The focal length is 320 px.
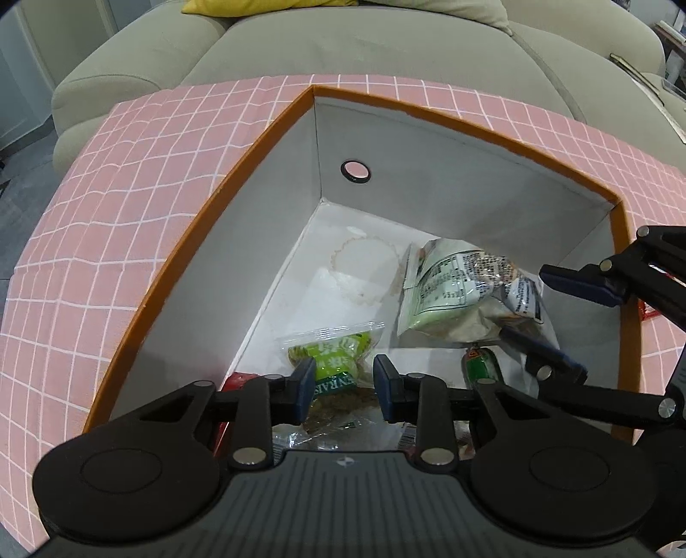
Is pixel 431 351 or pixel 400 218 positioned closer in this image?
pixel 431 351

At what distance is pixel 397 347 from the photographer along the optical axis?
216mm

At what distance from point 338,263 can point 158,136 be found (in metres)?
0.297

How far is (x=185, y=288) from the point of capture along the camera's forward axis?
131 millimetres

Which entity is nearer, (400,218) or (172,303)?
(172,303)

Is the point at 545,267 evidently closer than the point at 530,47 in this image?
Yes

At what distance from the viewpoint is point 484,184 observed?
0.187m

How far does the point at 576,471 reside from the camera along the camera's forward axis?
0.144ft

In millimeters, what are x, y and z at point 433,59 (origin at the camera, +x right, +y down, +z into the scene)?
(143, -369, 406)

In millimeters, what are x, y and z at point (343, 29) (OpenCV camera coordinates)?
(-2, -475, 450)

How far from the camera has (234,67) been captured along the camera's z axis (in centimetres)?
41.6

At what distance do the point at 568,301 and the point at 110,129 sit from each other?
58.7 cm

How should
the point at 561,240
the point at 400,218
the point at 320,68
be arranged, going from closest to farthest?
the point at 561,240 < the point at 400,218 < the point at 320,68

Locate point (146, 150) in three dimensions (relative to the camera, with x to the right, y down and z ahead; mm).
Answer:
(-243, -168, 310)

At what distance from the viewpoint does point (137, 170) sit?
29.4cm

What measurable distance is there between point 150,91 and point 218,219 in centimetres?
48.7

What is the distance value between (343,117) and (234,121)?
0.684 ft

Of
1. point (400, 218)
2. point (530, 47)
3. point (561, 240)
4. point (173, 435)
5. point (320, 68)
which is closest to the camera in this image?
point (173, 435)

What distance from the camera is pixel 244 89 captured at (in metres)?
0.364

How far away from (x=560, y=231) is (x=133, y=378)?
10.36 inches

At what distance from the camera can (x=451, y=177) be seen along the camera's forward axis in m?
0.195

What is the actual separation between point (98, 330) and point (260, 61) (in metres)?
0.461

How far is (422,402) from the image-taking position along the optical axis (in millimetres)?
83
